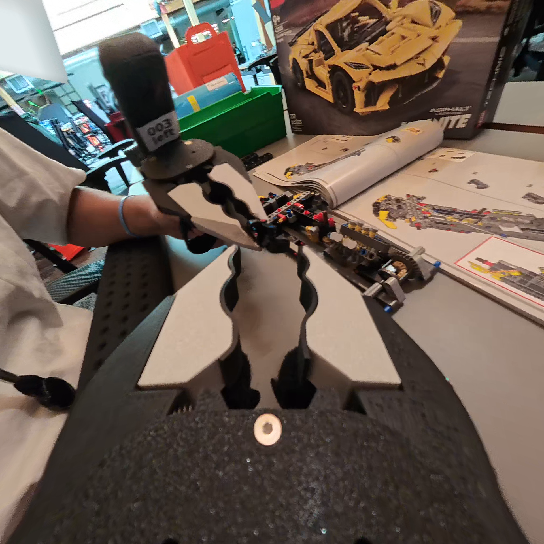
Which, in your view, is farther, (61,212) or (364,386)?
(61,212)

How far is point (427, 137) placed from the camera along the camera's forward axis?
0.311 meters

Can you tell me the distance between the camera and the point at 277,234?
29.6 centimetres

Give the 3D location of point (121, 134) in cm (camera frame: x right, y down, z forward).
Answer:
(-172.8, -157.8, 261.4)

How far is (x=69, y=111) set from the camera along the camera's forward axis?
460.6cm

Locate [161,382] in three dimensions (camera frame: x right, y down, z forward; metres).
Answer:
(-0.030, 0.030, 0.063)

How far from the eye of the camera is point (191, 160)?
0.721 feet

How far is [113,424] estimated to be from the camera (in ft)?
0.177

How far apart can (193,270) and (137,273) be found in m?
0.075

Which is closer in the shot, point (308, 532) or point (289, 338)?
point (308, 532)

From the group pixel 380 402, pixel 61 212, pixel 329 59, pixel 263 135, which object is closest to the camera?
pixel 380 402

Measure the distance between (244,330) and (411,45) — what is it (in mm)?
433

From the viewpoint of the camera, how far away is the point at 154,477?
1.69 inches

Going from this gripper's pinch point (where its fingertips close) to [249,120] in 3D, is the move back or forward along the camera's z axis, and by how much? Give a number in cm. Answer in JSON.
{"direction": "forward", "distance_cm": 37.0}

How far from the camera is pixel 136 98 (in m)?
0.180

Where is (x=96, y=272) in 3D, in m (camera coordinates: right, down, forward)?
(-0.321, 0.002, 0.417)

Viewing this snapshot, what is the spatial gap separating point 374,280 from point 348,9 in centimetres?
42.3

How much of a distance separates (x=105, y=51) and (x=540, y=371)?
0.342m

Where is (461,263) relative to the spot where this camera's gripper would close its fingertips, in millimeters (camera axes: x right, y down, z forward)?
(163, 8, 44)

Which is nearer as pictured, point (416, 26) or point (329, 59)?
point (416, 26)

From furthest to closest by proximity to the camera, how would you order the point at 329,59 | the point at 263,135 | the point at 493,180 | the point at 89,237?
the point at 263,135 > the point at 329,59 > the point at 89,237 > the point at 493,180

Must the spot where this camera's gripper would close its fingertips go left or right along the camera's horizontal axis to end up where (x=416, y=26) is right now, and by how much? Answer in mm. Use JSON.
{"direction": "right", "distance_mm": 189}

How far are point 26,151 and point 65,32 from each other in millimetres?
6651

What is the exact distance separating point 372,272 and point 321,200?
0.479ft

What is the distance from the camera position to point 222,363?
6.8 centimetres

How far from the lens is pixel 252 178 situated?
465 mm

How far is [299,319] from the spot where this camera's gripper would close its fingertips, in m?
0.086
